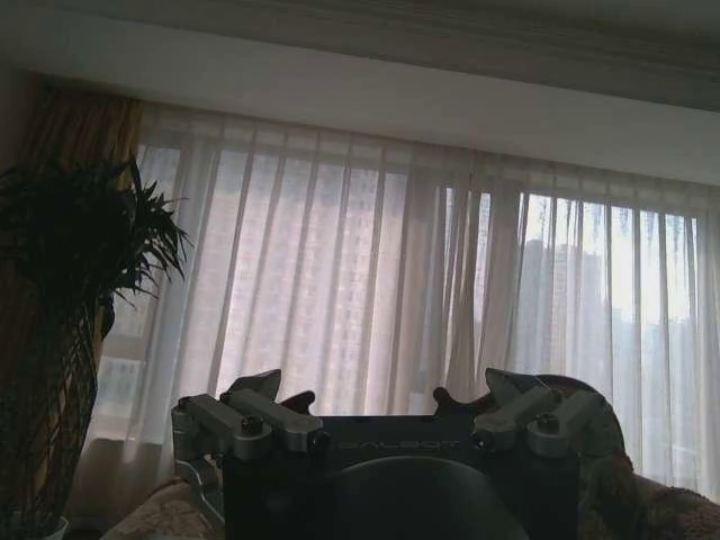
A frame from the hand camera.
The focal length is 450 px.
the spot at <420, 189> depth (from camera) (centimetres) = 261
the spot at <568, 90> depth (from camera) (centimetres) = 181
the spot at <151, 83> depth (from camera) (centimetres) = 221
